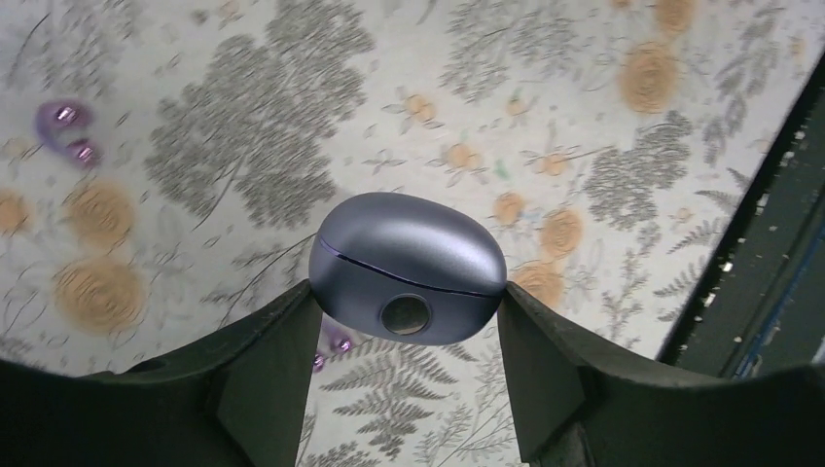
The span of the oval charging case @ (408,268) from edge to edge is 2.4 in.
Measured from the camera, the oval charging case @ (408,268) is 4.8 in away.
